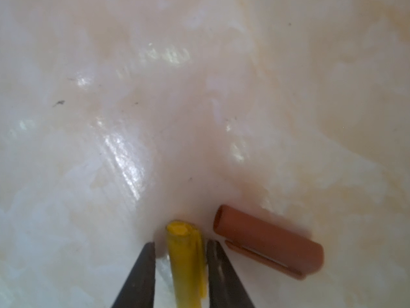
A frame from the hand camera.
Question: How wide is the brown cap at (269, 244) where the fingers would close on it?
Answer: 17 mm

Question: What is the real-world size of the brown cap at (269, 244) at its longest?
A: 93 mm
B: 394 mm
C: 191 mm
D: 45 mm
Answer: D

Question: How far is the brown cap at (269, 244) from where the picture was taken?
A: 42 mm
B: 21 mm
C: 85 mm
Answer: C

